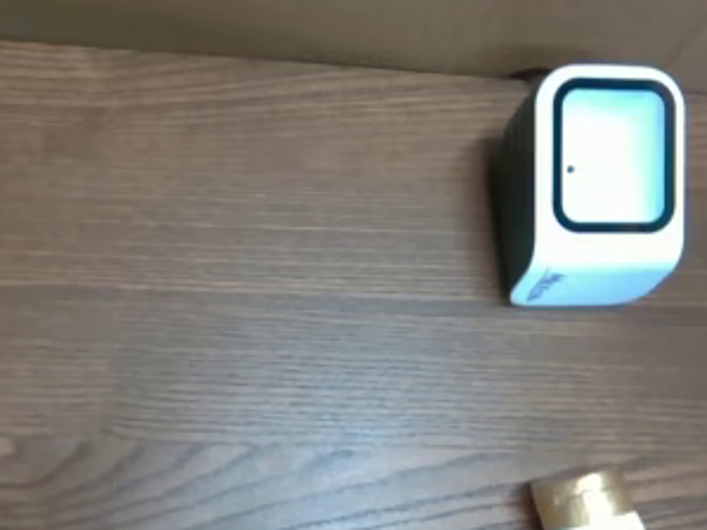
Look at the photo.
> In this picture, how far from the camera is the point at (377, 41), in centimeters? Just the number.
51.5
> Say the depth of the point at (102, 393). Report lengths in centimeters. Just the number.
41.4
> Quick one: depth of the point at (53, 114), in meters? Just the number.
0.470
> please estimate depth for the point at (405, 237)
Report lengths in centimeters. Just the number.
48.9
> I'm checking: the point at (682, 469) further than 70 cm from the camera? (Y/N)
N
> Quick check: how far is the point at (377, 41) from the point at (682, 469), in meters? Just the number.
0.325
